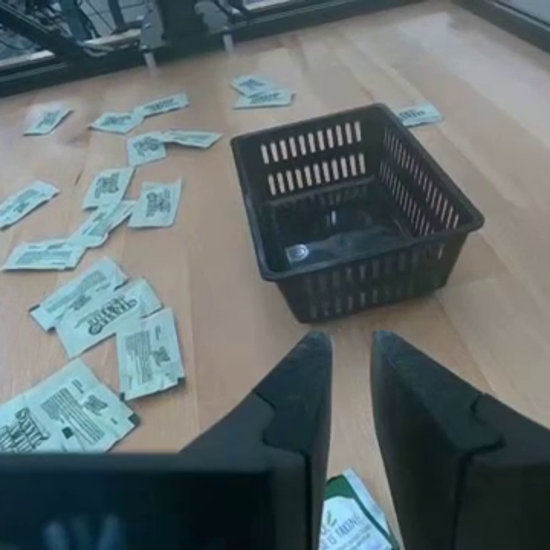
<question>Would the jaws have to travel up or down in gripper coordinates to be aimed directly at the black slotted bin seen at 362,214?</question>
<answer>It's down.</answer>
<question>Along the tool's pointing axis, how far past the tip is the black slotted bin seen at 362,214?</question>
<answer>Around 9.7 inches to go.</answer>
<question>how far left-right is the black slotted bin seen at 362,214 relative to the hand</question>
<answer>It's 1.4 inches right.</answer>
